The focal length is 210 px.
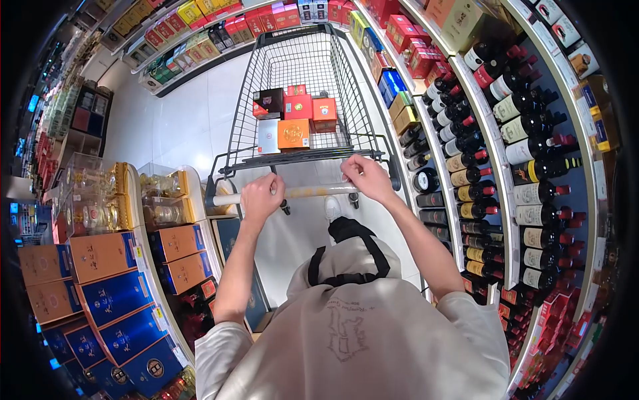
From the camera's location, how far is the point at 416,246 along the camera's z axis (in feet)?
1.261

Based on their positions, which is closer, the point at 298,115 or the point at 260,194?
the point at 260,194

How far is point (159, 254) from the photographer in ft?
2.137

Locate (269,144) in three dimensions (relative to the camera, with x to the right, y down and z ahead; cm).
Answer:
(-19.5, -23.2, 81.0)

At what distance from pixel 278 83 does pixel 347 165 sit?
818 mm

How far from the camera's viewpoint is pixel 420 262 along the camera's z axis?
1.241ft

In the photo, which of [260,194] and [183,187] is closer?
[260,194]

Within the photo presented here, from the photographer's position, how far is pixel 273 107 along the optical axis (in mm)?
727

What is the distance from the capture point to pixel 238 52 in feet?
4.977

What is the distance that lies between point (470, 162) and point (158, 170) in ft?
4.755

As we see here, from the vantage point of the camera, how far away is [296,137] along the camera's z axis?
28.80 inches

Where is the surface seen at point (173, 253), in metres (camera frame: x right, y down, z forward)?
(-0.613, 0.228, 0.701)

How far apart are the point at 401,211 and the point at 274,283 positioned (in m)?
1.300

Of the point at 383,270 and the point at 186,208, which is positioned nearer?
the point at 383,270

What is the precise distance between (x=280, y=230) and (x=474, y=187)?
123.4cm

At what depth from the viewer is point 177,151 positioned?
1.507 meters

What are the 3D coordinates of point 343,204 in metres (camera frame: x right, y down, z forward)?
(0.180, 0.031, 1.385)

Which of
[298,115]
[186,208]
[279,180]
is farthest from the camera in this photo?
[186,208]

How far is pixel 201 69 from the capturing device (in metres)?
1.445

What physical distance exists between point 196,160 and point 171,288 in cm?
122.4

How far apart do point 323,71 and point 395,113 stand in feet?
1.821

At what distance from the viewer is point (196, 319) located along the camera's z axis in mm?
720

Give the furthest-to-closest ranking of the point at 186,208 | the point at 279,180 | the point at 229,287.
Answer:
1. the point at 186,208
2. the point at 279,180
3. the point at 229,287
